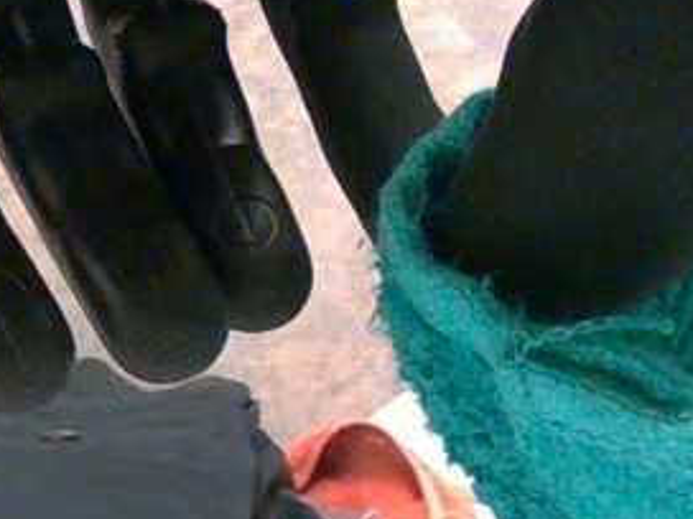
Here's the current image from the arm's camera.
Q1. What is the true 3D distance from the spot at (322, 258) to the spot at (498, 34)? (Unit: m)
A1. ~0.18m.

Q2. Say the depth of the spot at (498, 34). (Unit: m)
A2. ~0.65m.

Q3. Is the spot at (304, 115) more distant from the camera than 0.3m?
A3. Yes.

